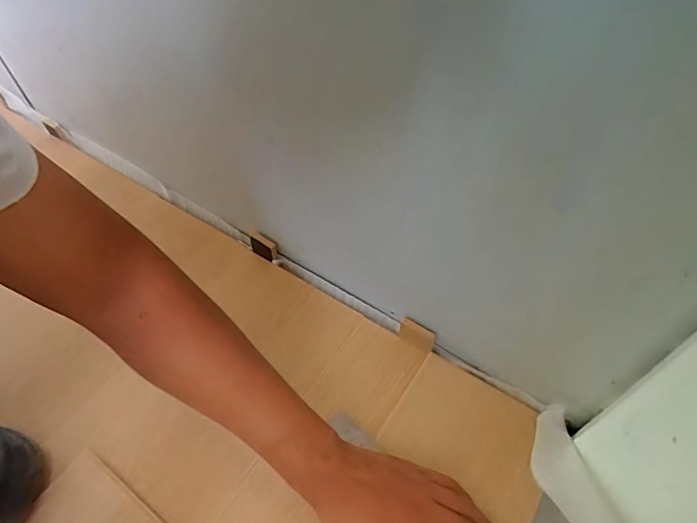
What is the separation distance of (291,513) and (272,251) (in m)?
0.315

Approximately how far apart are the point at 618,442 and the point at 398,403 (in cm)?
21.3

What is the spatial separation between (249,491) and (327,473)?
0.115m

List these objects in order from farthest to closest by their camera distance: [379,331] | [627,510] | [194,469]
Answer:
[379,331], [194,469], [627,510]

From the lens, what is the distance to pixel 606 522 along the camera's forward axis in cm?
37.0

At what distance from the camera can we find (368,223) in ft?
1.452

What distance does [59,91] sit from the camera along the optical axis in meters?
1.104

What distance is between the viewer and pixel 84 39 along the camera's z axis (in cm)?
104.5

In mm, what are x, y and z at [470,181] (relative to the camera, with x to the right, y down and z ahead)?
(86, -57, 312)

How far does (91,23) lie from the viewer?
3.362 feet

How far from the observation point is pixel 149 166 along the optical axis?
109.6 cm

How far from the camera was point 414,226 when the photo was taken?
1.353 feet

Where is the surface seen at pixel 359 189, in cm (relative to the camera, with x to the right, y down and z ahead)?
(1.0, -6.5, 39.8)

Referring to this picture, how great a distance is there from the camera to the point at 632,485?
33.7 cm

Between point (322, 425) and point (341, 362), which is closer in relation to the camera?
point (322, 425)

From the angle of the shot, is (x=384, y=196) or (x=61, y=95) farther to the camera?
(x=61, y=95)

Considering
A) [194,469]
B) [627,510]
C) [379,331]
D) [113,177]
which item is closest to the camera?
[627,510]

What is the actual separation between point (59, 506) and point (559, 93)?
540mm

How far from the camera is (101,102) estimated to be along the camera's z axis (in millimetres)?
1088

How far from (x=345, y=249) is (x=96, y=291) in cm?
25.6

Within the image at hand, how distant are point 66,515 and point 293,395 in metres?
0.258

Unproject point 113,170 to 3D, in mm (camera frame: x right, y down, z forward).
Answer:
(-590, -230, 1107)

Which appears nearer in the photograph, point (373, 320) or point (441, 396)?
point (441, 396)
